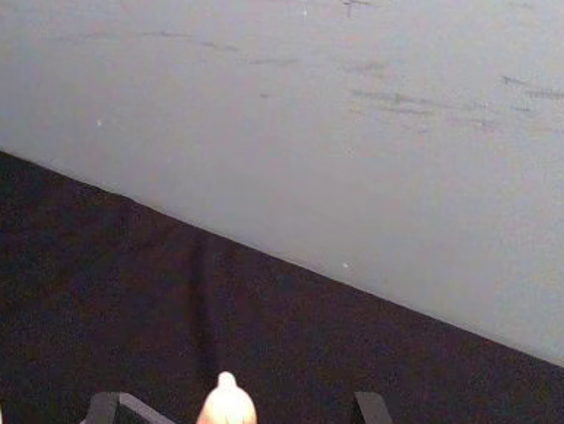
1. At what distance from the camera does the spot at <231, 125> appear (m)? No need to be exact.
0.49 m.
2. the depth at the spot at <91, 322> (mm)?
420 mm.
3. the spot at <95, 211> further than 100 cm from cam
No.
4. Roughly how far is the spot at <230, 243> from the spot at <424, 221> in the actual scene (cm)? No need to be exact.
18 cm.
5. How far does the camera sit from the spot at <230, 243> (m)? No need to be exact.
0.52 m.
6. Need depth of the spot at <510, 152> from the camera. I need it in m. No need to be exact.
0.38 m.
